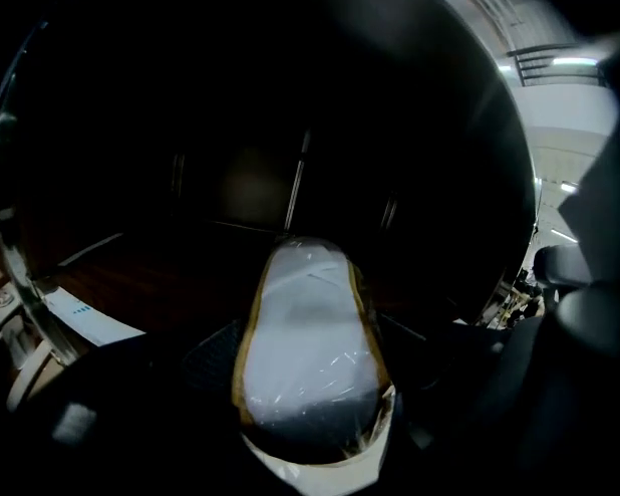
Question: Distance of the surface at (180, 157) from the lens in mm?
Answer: 311 millimetres

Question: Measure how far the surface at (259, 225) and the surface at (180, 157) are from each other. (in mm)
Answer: 318 millimetres

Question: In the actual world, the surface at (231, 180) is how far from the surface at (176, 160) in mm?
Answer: 185 millimetres

